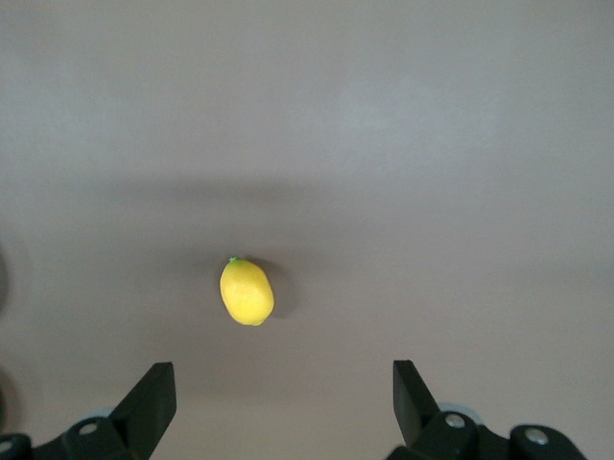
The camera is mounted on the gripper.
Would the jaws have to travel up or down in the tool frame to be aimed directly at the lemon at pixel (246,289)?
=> Down.
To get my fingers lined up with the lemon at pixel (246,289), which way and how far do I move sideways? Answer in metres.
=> Left: 0.063 m.
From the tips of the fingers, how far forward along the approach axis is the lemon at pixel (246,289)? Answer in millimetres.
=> ~285 mm.
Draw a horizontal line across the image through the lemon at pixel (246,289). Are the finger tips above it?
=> No.
